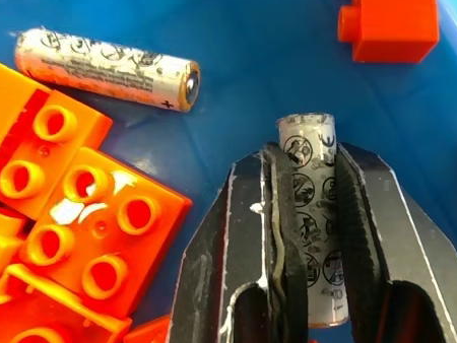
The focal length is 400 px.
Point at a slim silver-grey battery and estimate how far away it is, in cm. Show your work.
Pixel: (101, 67)
Opposite edges: (15, 49), (198, 88)
Size in pixels = sqrt((198 - 15)^2 + (88 - 49)^2) = 187 px
True size ≈ 4.9 cm
Distance = focal length * true size / size in pixels = 400 * 4.9 / 187 = 10.5 cm
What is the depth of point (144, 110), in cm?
11.4
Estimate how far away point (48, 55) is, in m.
0.104
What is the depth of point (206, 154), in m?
0.110
